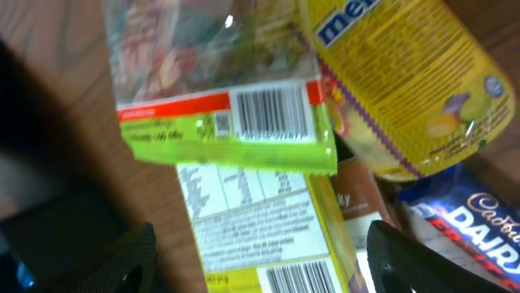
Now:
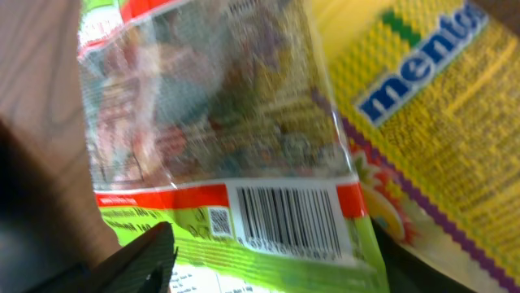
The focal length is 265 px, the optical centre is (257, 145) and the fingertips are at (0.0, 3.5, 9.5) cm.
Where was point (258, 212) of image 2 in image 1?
[252, 110]
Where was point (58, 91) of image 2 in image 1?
[73, 23]
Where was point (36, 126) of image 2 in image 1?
[51, 57]
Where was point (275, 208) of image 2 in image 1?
[264, 106]
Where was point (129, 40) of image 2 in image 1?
out of view
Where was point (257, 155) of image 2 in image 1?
[253, 67]
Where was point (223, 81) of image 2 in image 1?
[230, 8]
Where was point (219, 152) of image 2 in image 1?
[225, 66]
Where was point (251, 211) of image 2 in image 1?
[247, 111]
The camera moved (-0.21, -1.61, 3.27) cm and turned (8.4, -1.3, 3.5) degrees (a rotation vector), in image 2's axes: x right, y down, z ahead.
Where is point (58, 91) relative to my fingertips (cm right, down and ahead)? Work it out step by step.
Same point in image 1: (73, 23)
Lens distortion: small
With the camera's turn undone = (73, 23) rotated by (-8.4, 1.3, -3.5) degrees = (85, 79)
Disparity in x = 85 − 58 = 27 px
Pixels from centre = 85 − 257 = -172 px
Depth = (focal length × move right − pixels from centre × move ahead) / disparity = (265 × (-0.21) − (-172) × 3.27) / 27 = (-55.65 − (-562.44)) / 27 = 506.79 / 27 = 18.8 cm
Right of the camera ≈ -14.3 cm
Down from the camera ≈ -3.8 cm
Offset = (right, down, depth) − fingertips = (-14.3, -3.8, 18.8) − (0.0, 3.5, 9.5) = (-14.3, -7.3, 9.3) cm
Between the fingers? no
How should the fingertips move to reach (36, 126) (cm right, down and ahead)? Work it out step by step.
Same point in image 1: (51, 57)
Lens distortion: small
With the camera's turn undone = (51, 57) rotated by (-8.4, 1.3, -3.5) degrees = (63, 111)
Disparity in x = 63 − 36 = 27 px
Pixels from centre = 63 − 257 = -194 px
Depth = (focal length × move right − pixels from centre × move ahead) / disparity = (265 × (-0.21) − (-194) × 3.27) / 27 = (-55.65 − (-634.38)) / 27 = 578.73 / 27 = 21.4 cm
Right of the camera ≈ -18.1 cm
Down from the camera ≈ -1.5 cm
Offset = (right, down, depth) − fingertips = (-18.1, -1.5, 21.4) − (0.0, 3.5, 9.5) = (-18.1, -5.0, 11.9) cm
Between the fingers? no
